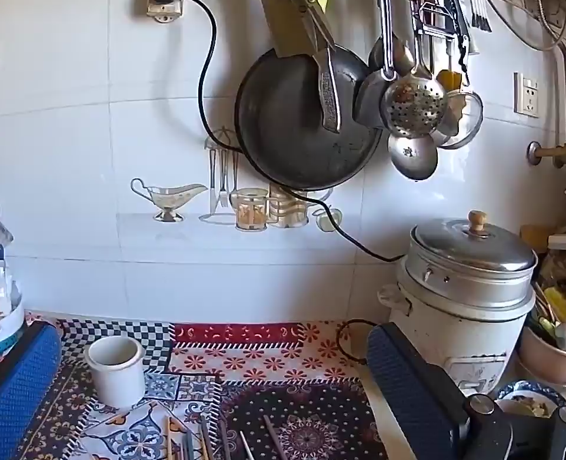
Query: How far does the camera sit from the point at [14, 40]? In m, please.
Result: The camera is 0.474 m from the point at [14, 40].
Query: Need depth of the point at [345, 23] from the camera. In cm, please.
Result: Close to 55.0 cm.
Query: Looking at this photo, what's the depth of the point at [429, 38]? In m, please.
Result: 0.511 m, roughly.
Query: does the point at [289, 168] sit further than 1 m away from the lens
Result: No.
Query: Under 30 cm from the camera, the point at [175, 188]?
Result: No.
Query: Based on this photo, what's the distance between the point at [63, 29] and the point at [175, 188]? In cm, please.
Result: It's about 36.7 cm.
